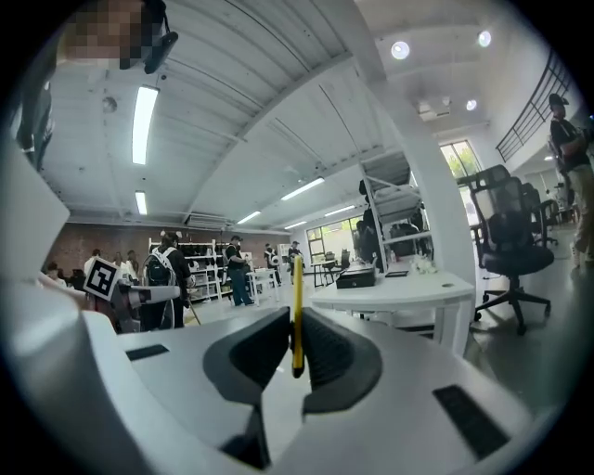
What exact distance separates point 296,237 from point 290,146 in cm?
385.8

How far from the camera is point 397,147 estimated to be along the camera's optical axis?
1095 millimetres

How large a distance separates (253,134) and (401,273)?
232.9 centimetres

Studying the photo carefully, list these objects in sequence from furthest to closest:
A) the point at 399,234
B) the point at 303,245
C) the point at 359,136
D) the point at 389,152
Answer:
the point at 303,245, the point at 359,136, the point at 399,234, the point at 389,152

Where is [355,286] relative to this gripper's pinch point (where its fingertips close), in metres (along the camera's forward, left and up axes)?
(0.715, -0.356, -0.250)

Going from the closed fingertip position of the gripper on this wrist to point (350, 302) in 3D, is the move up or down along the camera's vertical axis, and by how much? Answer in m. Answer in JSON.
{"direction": "down", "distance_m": 0.276}

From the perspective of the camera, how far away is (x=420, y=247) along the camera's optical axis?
3.419m

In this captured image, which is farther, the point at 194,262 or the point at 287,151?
the point at 194,262

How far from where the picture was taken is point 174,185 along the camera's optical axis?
8.081 feet

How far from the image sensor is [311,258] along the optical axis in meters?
5.668

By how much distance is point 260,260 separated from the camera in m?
5.347

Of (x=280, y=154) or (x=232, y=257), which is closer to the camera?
(x=280, y=154)

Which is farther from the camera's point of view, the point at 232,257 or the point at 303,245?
the point at 303,245

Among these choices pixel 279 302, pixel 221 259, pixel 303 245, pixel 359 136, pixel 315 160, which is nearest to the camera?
pixel 359 136

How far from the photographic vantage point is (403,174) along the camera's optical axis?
1.634 metres

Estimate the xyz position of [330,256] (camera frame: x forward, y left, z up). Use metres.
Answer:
(5.474, -1.250, -0.732)

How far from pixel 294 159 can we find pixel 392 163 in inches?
76.13

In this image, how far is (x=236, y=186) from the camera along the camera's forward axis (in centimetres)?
322.7

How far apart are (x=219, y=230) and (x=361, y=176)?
17.324 feet

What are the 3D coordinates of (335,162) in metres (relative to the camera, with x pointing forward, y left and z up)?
(2.939, -0.828, 1.741)

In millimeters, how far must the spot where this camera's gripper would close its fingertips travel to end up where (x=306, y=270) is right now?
5666

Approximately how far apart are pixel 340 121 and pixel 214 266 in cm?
521.6

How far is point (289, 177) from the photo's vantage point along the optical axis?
331.2 centimetres

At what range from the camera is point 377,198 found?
4.106 feet

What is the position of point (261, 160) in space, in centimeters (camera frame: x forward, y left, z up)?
(252.6, 76.5, 156.5)

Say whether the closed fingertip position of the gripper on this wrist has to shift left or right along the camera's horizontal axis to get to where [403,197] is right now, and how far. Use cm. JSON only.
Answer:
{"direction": "right", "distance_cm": 114.7}

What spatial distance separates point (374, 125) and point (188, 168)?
357.4 centimetres
